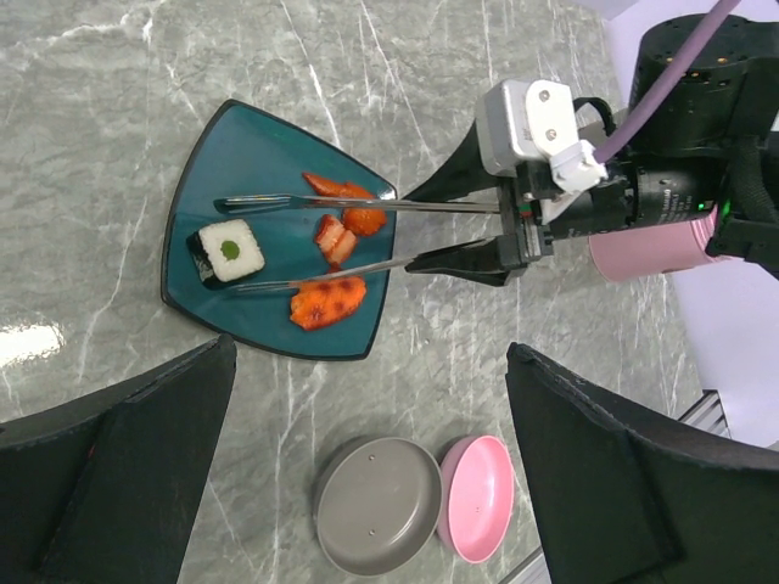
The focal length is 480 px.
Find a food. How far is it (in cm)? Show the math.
Pixel: (225, 252)
Edges: (196, 263), (254, 239)
Span in the image = √((254 - 196)² + (263 - 239)²) = 63 px
Actual span ≈ 4.4 cm
Depth = focal length × actual span / span in the image = 480 × 4.4 / 63 = 33.5 cm
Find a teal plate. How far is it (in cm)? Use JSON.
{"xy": [250, 152], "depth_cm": 37.4}
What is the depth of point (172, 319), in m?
0.336
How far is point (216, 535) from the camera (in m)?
0.330
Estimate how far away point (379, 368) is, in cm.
43.3
